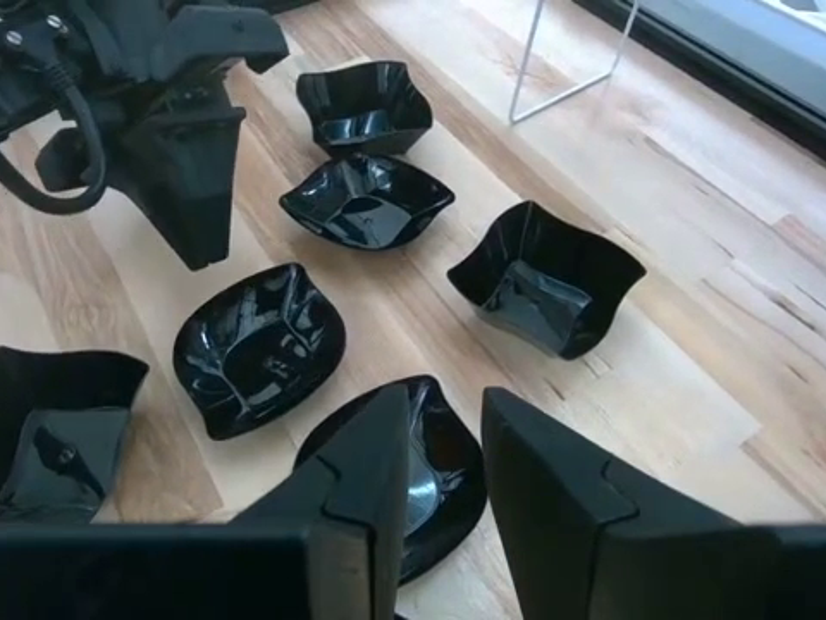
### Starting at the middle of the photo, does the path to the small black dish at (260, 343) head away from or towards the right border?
away from

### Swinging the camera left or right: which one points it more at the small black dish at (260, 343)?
left

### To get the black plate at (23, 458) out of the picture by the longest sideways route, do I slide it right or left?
right

